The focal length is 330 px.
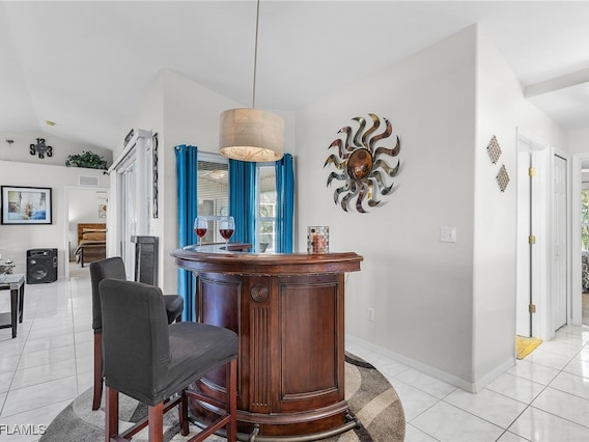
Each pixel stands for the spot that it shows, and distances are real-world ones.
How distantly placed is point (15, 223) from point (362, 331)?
7.36 m

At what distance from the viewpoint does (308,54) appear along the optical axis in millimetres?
3196

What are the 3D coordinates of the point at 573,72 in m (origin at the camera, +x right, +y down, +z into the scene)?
(2.47, -1.31, 2.85)

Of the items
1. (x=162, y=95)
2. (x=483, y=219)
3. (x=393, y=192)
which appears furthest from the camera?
(x=162, y=95)

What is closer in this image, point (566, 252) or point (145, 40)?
point (145, 40)

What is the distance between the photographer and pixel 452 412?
2232 mm

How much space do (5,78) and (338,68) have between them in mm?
4529

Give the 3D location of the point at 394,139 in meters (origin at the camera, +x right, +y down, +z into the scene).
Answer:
(0.95, -0.77, 3.11)

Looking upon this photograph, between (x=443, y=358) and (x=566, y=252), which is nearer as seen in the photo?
(x=443, y=358)

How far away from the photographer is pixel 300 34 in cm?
290

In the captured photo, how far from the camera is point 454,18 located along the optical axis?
8.07ft

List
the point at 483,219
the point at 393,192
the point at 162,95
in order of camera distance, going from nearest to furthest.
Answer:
1. the point at 483,219
2. the point at 393,192
3. the point at 162,95

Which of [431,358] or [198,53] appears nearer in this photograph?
[431,358]

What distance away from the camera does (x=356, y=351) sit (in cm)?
333

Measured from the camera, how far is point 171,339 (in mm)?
1689

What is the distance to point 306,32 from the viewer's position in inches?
113

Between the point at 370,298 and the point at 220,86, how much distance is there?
9.60 ft

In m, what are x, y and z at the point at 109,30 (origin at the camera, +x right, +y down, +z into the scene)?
(-1.74, -1.79, 3.19)

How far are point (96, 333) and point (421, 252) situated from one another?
2535 millimetres

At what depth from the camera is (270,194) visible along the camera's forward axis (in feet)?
14.4

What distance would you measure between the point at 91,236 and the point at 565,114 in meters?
11.6

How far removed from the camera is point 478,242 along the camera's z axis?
8.31 feet

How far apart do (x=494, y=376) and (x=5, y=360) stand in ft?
14.2
